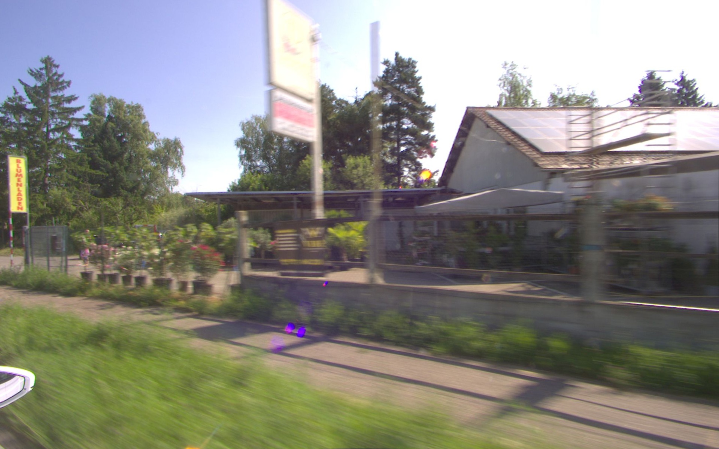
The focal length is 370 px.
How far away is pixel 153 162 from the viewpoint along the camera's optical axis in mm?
51114

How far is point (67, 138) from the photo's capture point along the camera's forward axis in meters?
35.9

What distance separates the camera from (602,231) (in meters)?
4.37

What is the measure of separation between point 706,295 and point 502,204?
17.6 ft

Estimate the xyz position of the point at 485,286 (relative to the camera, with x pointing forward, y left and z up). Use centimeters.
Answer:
(1006, -342, -144)

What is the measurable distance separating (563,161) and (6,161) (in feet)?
148

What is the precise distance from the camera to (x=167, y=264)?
10291 millimetres

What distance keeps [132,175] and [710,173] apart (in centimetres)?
5057

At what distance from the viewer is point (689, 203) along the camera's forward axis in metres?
8.88

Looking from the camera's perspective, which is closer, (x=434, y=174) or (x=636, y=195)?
(x=636, y=195)

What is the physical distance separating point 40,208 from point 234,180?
58.6 ft

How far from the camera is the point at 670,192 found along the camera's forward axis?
30.8 feet

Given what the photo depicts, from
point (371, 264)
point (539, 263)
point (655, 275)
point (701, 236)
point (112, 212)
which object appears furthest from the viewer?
point (112, 212)

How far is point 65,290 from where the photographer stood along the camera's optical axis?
1000 cm

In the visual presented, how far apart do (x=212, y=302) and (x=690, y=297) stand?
33.2ft

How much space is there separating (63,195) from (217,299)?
98.6 feet

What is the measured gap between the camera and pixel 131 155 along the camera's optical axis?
46534mm

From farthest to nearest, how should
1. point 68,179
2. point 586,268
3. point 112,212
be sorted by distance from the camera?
point 68,179
point 112,212
point 586,268

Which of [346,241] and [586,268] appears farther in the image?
[346,241]

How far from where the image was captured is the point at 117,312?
7.42 m

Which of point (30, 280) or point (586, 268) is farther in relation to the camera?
point (30, 280)

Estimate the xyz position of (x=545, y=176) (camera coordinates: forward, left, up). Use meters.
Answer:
(14.89, -7.50, 2.15)

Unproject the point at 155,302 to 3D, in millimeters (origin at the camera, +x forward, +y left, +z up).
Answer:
(8138, 4527, -1520)
